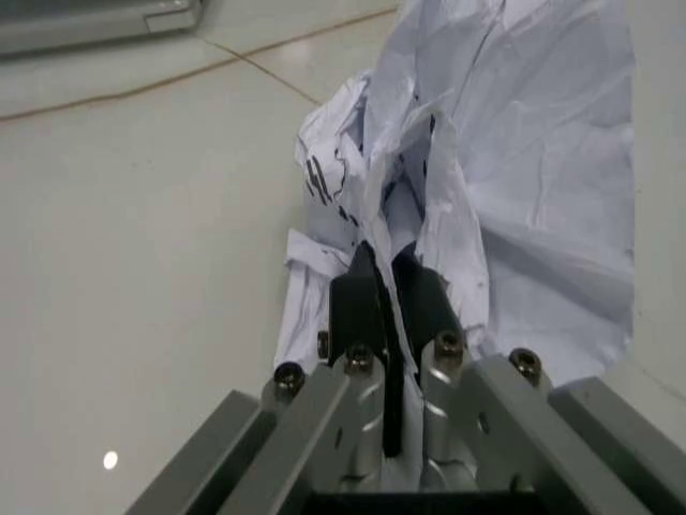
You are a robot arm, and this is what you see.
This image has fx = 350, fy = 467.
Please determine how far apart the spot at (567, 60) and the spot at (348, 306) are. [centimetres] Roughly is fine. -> ~11 cm
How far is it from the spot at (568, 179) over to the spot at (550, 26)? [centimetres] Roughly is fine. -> About 4 cm.
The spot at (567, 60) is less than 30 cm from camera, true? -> Yes.
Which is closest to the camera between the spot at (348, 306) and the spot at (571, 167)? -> The spot at (348, 306), it seems.
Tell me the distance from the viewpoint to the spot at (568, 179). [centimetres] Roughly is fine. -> It's about 14 cm away.
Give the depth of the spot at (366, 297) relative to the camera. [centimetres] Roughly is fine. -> Close to 11 cm.
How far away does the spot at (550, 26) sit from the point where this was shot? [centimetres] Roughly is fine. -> Approximately 13 cm.
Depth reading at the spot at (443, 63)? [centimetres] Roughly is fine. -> Around 13 cm.
